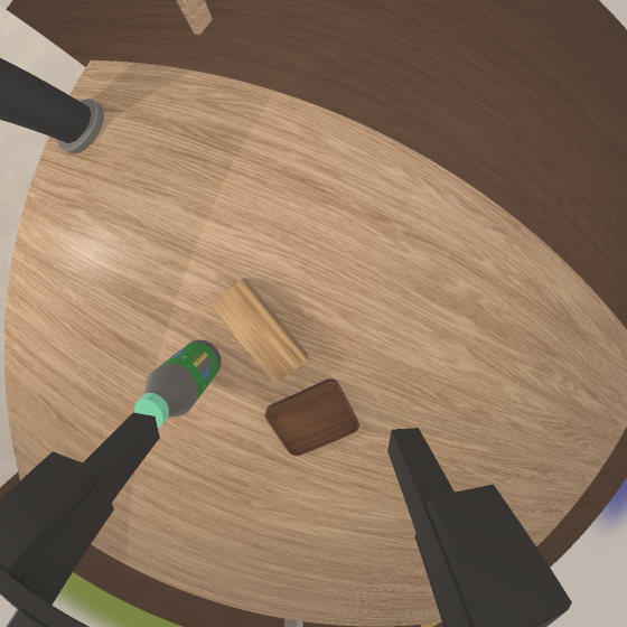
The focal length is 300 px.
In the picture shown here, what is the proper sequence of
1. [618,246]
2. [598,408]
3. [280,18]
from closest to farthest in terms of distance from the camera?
[598,408] → [280,18] → [618,246]

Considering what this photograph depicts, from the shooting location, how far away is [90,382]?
0.38m

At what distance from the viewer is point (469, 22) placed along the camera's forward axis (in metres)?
0.99

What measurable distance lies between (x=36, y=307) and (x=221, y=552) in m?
0.58

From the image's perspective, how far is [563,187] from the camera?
1.18 m

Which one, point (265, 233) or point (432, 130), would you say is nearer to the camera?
point (265, 233)

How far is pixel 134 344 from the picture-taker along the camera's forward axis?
36.5cm

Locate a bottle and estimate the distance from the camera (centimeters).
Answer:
(179, 381), 25.9 centimeters

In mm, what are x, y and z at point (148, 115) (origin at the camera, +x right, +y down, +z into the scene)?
(-230, -275, 305)

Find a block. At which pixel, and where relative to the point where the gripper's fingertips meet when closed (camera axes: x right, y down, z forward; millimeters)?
[260, 330], offset (-42, -31, 223)

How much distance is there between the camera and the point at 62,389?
37.8 centimetres

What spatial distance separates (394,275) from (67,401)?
1.868 ft

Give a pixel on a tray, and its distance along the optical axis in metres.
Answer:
(312,418), 0.384 metres

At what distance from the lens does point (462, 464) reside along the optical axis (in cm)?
41.2

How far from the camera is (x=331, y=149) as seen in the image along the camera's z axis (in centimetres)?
32.4

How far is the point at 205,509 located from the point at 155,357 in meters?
0.29

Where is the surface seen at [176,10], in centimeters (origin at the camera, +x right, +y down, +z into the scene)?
(-80.5, -177.7, 95.2)

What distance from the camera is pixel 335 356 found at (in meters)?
0.37

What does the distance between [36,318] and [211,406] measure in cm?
35.6

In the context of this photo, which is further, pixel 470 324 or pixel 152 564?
pixel 152 564
